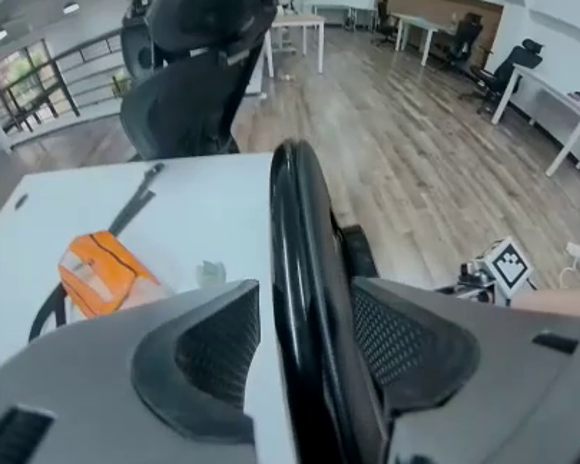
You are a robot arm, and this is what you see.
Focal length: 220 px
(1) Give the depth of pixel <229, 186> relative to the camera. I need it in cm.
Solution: Around 44.4cm.
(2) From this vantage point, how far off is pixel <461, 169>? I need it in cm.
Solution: 131.9cm from the camera.
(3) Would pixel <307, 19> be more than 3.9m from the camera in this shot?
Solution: no
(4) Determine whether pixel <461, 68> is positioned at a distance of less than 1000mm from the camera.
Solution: no
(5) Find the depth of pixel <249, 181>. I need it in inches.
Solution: Somewhere near 17.7in.
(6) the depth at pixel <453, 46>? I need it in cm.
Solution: Depth: 207.6cm.
